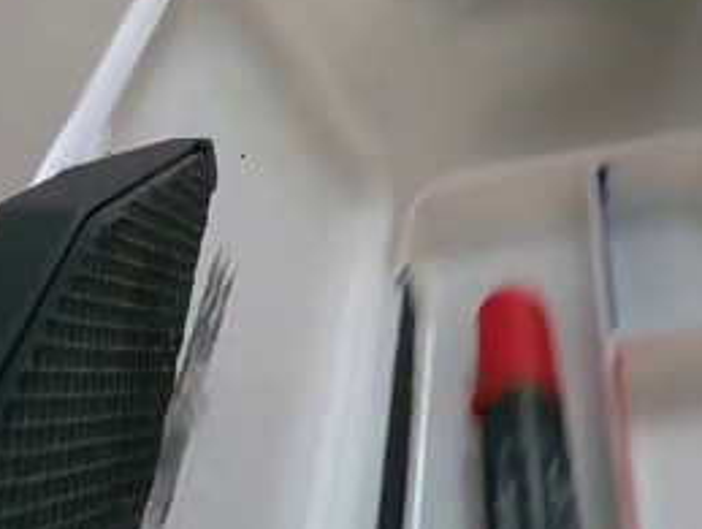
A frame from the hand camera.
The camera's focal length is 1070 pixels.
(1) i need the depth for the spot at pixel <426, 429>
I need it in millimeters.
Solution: roughly 235 mm
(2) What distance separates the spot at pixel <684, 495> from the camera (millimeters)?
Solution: roughly 200 mm
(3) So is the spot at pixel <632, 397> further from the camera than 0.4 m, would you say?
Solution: no
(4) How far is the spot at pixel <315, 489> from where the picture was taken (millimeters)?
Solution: roughly 230 mm
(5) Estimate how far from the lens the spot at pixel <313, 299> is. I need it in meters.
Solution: roughly 0.255 m
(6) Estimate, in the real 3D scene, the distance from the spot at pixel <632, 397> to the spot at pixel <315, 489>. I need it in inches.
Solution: roughly 2.7 in
